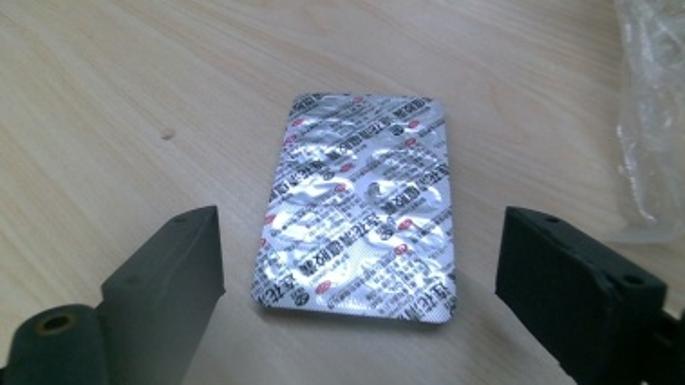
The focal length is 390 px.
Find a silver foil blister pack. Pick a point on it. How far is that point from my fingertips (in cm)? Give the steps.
Where the fingertips would meet: at (355, 226), depth ≈ 11.2 cm
Silver foil blister pack: at (355, 259), depth ≈ 11.5 cm
Forward = object depth − fingertip depth = 11.5 − 11.2 = 0.3 cm
Right of the fingertips ≈ 0.0 cm
Down from the fingertips ≈ 1.0 cm
Straight-line distance = √(forward² + right² + down²) = √(0.3² + 0.0² + 1.0²) = 1.0 cm
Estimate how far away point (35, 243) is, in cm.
13.5
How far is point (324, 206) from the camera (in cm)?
12.5
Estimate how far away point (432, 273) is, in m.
0.111
